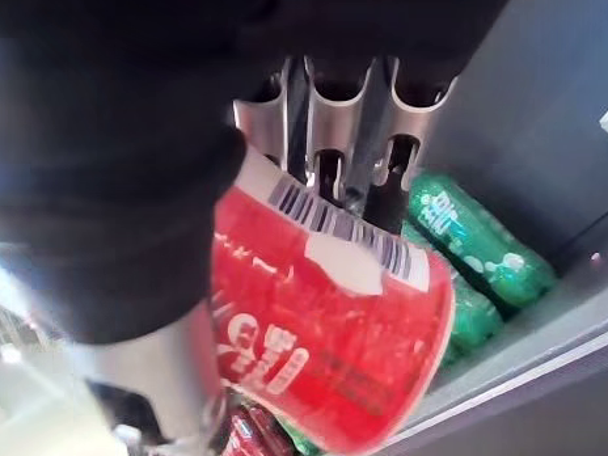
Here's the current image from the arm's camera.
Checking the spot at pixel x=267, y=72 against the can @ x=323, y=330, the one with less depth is the spot at pixel x=267, y=72.
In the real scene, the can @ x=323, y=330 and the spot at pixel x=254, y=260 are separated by 2.2 centimetres, point to point.
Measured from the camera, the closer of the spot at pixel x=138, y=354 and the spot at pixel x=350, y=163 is the spot at pixel x=138, y=354.
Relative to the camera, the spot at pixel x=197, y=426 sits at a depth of 7.9 centimetres.
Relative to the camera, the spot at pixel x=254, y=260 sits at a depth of 8.5 centimetres.
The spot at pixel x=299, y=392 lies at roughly 8.8 centimetres from the camera.
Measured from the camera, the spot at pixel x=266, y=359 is 8.6 centimetres away.
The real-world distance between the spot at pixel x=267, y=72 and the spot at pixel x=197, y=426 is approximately 6.9 centimetres.
